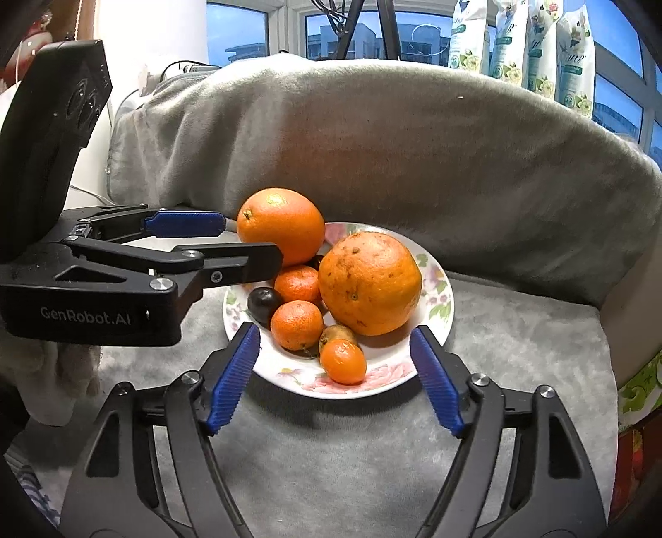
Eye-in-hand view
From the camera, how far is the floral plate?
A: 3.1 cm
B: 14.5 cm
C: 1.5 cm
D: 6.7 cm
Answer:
B: 14.5 cm
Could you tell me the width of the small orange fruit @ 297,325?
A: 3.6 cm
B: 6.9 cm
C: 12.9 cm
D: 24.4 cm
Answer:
A: 3.6 cm
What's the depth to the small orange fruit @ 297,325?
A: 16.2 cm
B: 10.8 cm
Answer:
A: 16.2 cm
